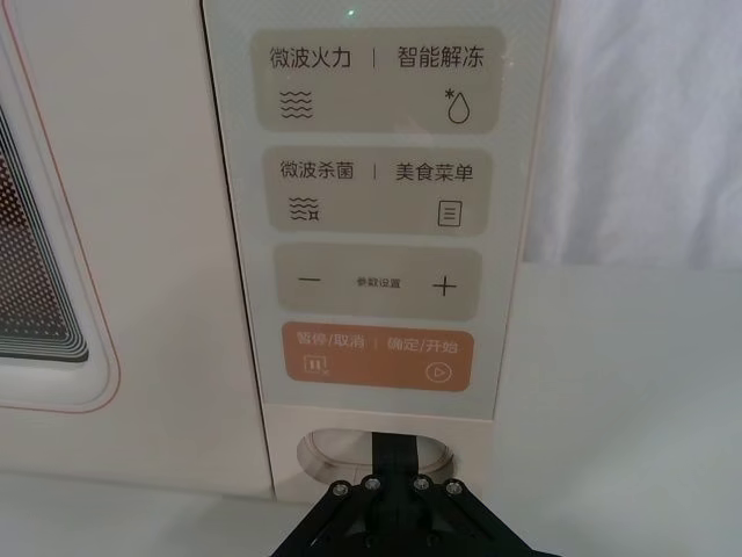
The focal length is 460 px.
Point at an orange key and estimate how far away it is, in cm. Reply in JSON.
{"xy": [378, 356], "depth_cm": 14.2}
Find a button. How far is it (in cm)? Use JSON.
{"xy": [337, 450], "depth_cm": 16.5}
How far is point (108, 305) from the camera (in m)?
0.148
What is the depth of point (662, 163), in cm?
43.2
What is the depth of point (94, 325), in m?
0.153
